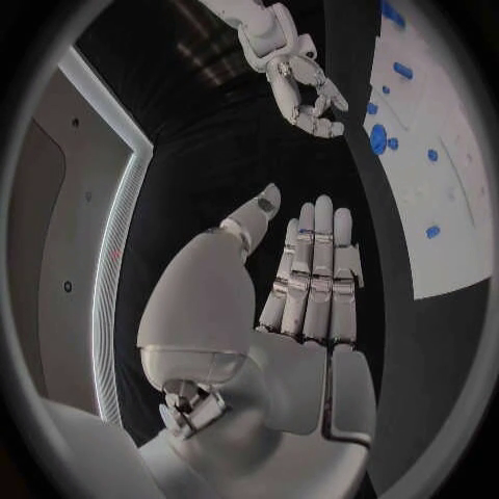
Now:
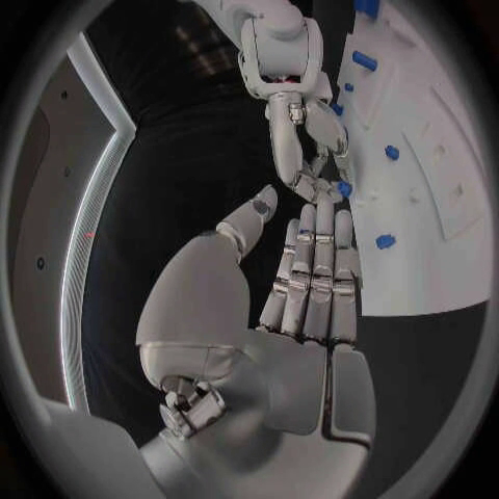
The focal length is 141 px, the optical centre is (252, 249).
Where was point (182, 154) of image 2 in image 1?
[205, 165]
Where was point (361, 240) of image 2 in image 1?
[409, 232]
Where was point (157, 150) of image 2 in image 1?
[178, 164]
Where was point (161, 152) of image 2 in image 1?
[183, 166]
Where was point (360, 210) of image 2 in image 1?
[406, 205]
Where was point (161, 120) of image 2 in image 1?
[177, 135]
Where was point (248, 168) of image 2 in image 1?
[277, 171]
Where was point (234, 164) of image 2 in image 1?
[261, 169]
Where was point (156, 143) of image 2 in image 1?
[176, 158]
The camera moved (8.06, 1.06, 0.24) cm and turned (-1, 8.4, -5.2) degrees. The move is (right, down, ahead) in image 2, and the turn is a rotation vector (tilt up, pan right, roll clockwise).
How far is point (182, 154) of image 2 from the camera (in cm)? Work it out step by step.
Same point in image 1: (205, 165)
Lens distortion: too large to triangulate
Depth by eye ≈ 86.1 cm
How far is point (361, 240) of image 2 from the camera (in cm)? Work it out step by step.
Same point in image 1: (409, 232)
Lens distortion: too large to triangulate
Depth by eye ≈ 20.9 cm
